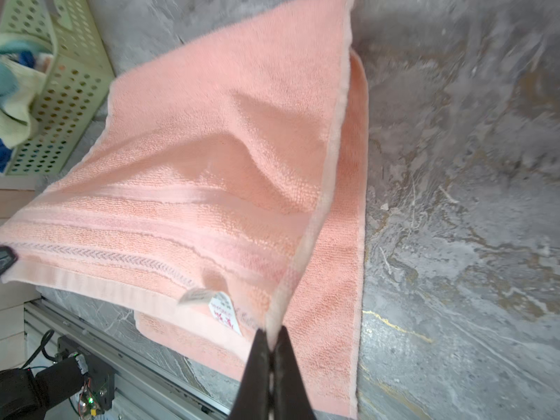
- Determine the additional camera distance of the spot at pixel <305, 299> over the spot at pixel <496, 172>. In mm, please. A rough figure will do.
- about 69 mm
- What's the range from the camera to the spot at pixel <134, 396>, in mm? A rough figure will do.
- about 383 mm
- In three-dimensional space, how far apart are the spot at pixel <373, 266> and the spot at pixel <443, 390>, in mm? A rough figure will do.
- about 102 mm
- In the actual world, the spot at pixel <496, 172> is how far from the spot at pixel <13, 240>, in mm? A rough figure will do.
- about 416 mm
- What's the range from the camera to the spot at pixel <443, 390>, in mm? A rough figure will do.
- about 196 mm
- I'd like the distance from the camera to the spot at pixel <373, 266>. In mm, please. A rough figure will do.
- about 215 mm
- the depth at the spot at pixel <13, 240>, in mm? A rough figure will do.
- about 213 mm
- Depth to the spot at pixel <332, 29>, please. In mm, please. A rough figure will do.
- about 199 mm
